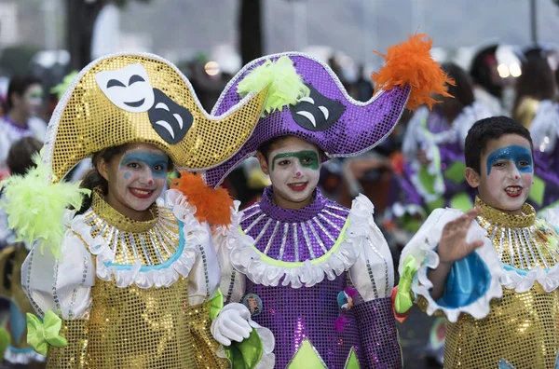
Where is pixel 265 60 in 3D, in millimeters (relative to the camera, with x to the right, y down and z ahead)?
(-65, -558, 4496)

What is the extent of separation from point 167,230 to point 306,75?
0.94 meters

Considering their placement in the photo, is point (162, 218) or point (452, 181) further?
point (452, 181)

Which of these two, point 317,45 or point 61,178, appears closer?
point 61,178

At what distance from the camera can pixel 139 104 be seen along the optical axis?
399 centimetres

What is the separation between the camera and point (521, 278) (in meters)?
4.11

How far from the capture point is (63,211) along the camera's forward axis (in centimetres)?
384

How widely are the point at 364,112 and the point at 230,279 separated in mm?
951

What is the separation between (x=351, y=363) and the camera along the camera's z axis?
4.34 metres

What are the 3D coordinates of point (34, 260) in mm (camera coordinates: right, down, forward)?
(-951, 294, 3883)

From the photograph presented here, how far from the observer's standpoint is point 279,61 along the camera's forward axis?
4398 millimetres

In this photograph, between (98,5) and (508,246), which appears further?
(98,5)

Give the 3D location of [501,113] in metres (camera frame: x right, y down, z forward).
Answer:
(1.95, -0.62, 8.77)

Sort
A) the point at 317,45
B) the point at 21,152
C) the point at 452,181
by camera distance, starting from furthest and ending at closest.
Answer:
1. the point at 317,45
2. the point at 452,181
3. the point at 21,152

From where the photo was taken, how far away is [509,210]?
4.24m

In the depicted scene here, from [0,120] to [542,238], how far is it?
6.53m

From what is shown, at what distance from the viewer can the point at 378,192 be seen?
45.1ft

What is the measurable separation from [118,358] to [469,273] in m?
1.41

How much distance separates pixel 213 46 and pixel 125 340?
33.1 meters

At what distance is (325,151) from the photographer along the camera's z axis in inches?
177

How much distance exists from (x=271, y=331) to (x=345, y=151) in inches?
34.2

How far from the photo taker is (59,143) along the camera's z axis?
13.0 feet

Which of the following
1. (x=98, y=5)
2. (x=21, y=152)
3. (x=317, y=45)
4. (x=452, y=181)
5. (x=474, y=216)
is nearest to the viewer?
(x=474, y=216)
